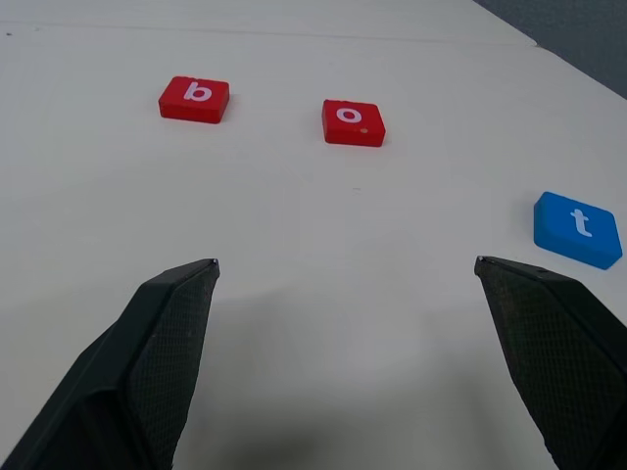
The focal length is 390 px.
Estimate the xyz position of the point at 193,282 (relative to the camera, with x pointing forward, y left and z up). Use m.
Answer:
(0.084, 0.025, -0.010)

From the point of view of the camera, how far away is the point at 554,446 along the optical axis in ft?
0.234

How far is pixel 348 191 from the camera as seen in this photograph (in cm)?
18.4

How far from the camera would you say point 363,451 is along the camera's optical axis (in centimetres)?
10.6

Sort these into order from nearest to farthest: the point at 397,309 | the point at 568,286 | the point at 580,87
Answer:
the point at 568,286 → the point at 397,309 → the point at 580,87

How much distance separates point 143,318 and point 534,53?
0.452 m

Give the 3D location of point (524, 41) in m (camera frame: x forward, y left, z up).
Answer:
(0.412, -0.233, 0.208)

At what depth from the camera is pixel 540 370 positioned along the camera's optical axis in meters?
0.076

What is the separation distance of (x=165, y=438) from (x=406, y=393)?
0.075 m

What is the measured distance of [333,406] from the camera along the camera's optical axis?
0.113 metres

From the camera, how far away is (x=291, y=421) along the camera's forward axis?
10.8 cm

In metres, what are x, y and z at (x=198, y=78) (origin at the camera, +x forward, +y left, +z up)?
(0.223, 0.063, 0.090)

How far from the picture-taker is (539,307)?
0.076 m

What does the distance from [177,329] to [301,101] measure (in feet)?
0.628

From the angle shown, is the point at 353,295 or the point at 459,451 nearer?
the point at 459,451

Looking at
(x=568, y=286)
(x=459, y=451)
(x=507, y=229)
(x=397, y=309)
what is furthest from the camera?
(x=507, y=229)

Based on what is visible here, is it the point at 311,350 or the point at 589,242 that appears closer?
the point at 311,350

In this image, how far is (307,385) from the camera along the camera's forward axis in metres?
0.116

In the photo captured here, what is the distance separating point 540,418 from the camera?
7.5cm

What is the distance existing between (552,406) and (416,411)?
0.157ft

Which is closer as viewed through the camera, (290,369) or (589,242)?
(290,369)
